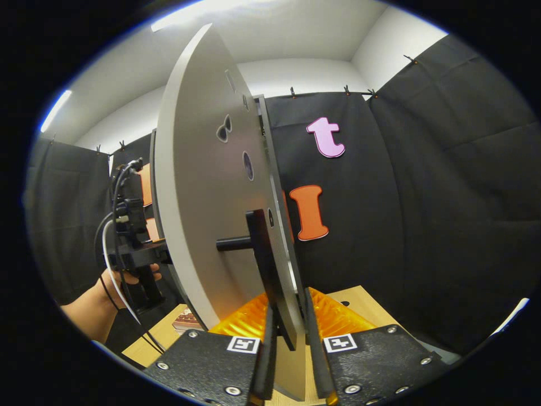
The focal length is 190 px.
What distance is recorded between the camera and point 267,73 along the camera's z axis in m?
0.984

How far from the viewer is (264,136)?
0.372m

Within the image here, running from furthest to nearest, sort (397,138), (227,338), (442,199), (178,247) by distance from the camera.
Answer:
(397,138)
(442,199)
(178,247)
(227,338)

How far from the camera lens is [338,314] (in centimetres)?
8.8

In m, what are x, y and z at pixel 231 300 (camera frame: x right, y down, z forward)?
(-0.031, 0.083, 0.117)

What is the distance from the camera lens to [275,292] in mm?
110

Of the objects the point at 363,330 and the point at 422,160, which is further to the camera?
the point at 422,160

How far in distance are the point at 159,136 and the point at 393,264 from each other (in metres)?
0.937

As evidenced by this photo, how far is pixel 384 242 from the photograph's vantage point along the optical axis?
66.9 cm

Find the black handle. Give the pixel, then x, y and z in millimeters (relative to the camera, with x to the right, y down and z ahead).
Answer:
(263, 260), at (-5, 40, 106)

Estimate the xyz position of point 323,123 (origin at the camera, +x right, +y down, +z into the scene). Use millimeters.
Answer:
(220, -392, 694)

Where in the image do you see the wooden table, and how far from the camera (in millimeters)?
(355, 302), 512 millimeters

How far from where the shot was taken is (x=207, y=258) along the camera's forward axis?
107 millimetres

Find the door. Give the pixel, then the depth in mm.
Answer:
[203, 214], 116 mm

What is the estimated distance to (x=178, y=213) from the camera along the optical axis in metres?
0.092

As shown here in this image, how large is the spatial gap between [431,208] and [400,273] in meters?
0.394

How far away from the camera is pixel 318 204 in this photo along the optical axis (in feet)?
2.232

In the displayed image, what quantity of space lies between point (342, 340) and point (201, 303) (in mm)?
86

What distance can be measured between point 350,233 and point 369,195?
0.658 feet

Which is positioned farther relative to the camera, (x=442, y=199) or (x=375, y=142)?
(x=375, y=142)
